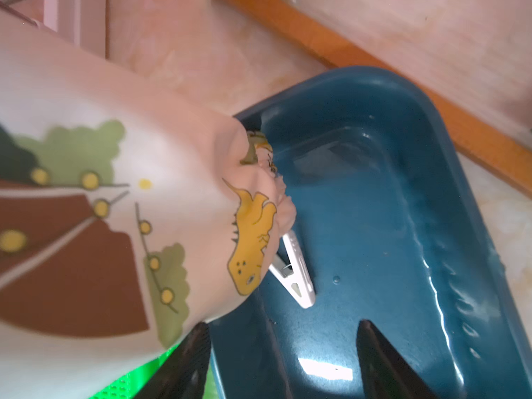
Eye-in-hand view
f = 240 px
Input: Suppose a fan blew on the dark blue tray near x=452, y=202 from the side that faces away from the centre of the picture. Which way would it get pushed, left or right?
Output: left
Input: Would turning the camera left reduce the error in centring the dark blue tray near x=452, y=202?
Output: no
